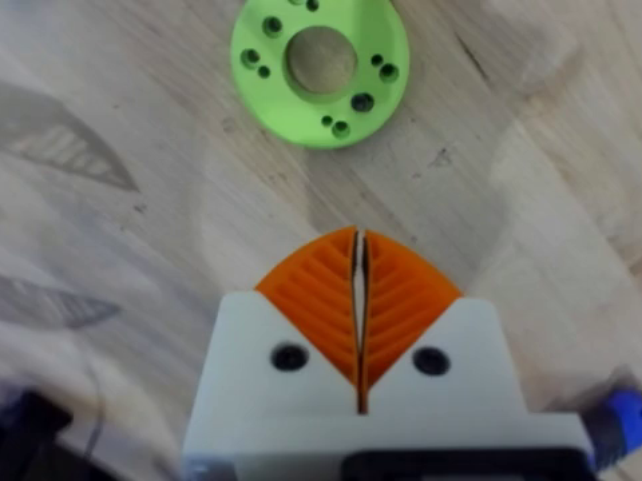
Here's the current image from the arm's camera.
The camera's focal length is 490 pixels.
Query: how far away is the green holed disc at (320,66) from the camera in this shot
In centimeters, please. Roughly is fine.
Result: 26 centimetres
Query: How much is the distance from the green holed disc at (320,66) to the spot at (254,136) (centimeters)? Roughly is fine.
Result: 6 centimetres
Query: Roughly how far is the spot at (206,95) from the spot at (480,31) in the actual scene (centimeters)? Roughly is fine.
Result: 15 centimetres
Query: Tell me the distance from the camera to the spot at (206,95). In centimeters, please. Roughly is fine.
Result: 27 centimetres
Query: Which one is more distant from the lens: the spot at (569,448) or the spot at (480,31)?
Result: The spot at (480,31)
